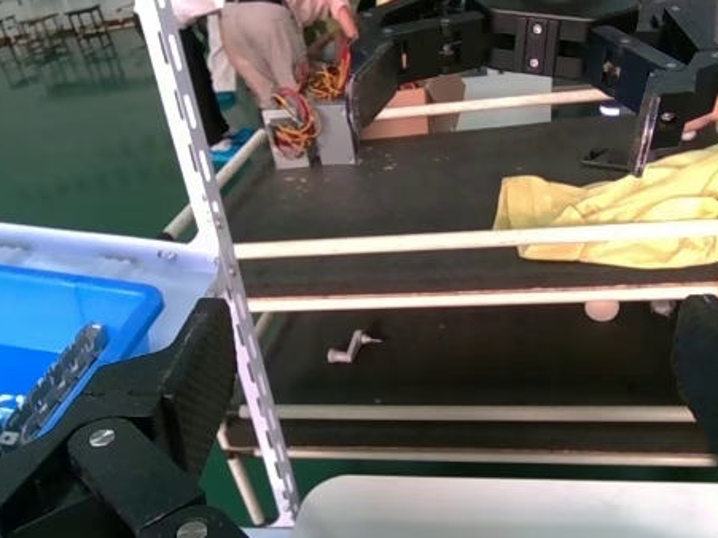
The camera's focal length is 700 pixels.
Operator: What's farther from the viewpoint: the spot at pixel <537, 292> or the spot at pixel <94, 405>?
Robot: the spot at pixel <537, 292>
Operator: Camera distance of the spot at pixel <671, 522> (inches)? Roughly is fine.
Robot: 29 inches
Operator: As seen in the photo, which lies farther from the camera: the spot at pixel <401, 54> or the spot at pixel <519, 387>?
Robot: the spot at pixel <519, 387>
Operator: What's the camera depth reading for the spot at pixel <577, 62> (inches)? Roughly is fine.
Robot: 12 inches
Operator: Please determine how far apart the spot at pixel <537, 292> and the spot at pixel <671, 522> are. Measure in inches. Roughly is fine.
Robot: 19 inches
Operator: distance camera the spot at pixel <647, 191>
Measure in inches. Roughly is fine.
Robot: 47 inches
